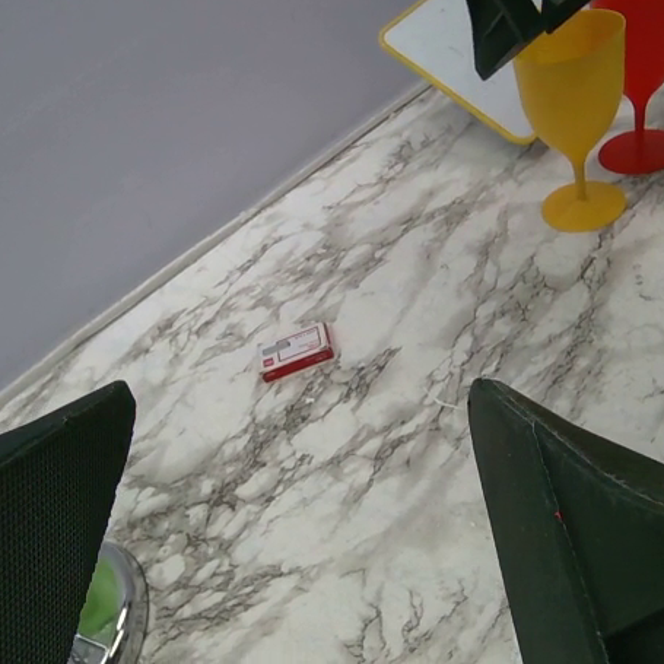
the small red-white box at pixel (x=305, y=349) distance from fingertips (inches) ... 14.7
